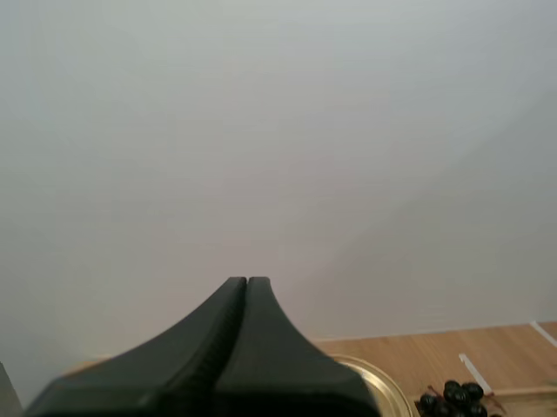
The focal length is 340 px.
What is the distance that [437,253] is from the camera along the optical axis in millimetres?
554

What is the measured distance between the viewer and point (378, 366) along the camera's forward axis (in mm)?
542

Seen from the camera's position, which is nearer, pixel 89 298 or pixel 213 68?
pixel 213 68

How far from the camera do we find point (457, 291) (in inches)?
22.90

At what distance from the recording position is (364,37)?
436 millimetres

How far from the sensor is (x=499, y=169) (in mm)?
510

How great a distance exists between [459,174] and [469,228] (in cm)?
9.8

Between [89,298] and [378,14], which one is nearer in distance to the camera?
[378,14]

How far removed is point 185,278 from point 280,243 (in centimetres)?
16.4

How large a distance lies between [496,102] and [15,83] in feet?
2.112

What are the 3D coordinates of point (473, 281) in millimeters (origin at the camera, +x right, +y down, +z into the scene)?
(327, 134, 577)

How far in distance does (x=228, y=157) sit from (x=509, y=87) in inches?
15.94

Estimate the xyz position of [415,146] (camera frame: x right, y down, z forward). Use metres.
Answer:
(0.192, -0.083, 0.490)

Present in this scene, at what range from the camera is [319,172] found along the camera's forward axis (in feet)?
1.628

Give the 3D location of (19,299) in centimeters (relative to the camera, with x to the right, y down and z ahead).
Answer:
(-42.4, 15.4, 54.1)

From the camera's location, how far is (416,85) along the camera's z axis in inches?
18.12

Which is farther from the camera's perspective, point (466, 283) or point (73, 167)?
point (466, 283)

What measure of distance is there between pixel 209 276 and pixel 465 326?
0.463 m

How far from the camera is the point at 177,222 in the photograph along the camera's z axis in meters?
0.511

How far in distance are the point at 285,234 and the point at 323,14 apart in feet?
1.015

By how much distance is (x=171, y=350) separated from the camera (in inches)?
2.60
